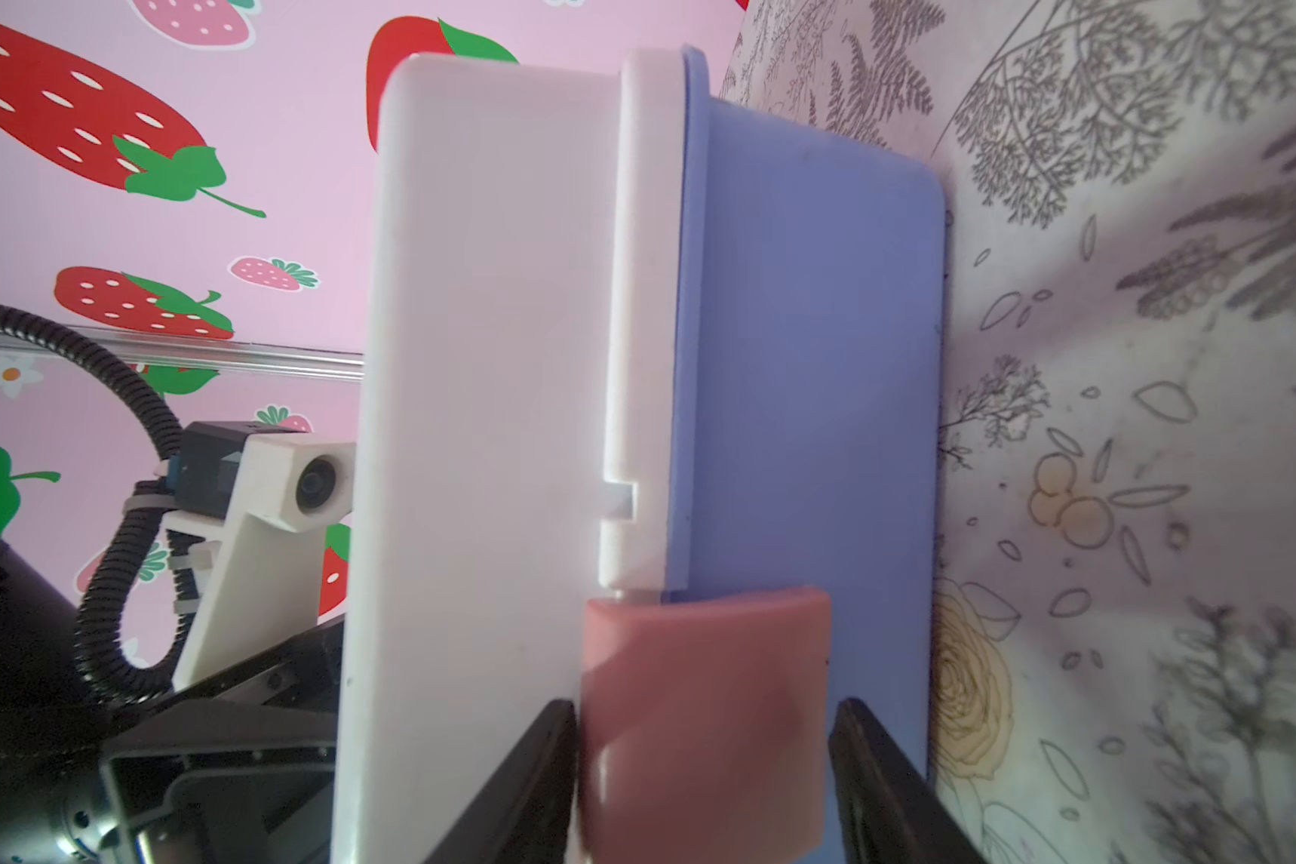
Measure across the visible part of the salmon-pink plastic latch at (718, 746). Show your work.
Actual size ≈ 4.4 cm
Edges: (582, 746), (824, 746)
Size in the image = 824 - 582 = 242 px
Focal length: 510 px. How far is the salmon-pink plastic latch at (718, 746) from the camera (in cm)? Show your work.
Distance from the camera = focal length × actual size / size in the image = 510 × 4.4 / 242 = 9.3 cm
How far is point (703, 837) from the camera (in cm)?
8.7
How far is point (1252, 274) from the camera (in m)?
0.070
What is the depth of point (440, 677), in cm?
9.5
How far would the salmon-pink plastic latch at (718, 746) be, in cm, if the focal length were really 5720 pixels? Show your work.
Distance from the camera = focal length × actual size / size in the image = 5720 × 4.4 / 242 = 104.0 cm
